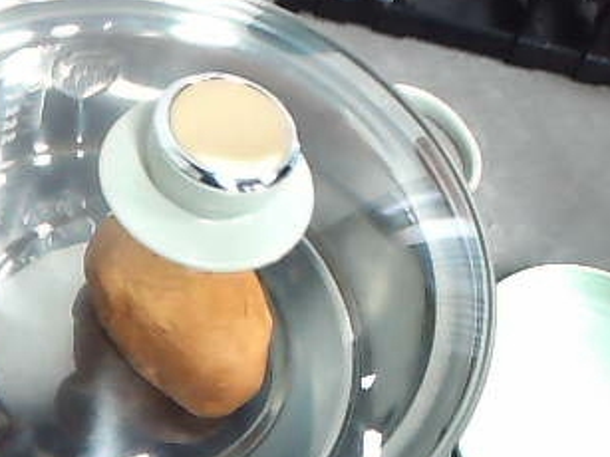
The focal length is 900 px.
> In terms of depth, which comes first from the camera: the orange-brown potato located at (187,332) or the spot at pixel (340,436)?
orange-brown potato located at (187,332)
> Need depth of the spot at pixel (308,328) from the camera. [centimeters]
44.0
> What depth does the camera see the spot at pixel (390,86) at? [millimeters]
400
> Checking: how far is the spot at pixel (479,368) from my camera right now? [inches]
13.3
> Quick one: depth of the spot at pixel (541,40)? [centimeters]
65.0
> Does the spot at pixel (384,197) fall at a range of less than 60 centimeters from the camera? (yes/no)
Yes
